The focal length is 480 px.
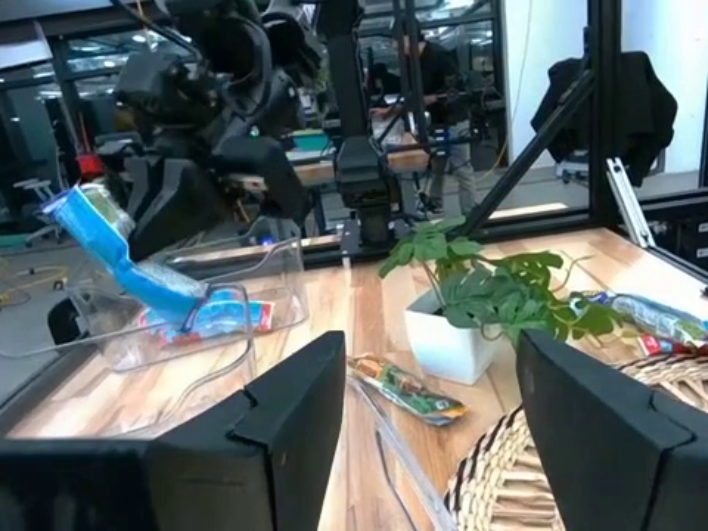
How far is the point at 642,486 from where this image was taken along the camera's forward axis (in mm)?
59

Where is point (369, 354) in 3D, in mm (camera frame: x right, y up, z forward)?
(17, -92, 490)

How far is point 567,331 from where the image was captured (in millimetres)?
426

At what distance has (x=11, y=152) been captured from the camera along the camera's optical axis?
429.3 cm

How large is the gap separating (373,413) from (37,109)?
4.793m

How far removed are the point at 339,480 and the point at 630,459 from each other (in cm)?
30.2

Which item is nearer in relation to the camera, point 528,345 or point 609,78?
point 528,345

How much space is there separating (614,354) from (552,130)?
0.414 metres

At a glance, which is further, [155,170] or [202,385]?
[202,385]

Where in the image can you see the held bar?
[124,261]

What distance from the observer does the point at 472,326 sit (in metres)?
0.346

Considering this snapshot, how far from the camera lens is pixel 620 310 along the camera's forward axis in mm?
444

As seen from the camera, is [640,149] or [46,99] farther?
[46,99]

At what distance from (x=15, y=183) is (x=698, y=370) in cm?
518.9

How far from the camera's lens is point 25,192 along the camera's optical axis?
4.366 m

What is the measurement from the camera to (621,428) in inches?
2.48

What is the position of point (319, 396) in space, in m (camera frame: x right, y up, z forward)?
(-0.006, -0.022, 0.082)

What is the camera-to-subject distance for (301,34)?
437 millimetres
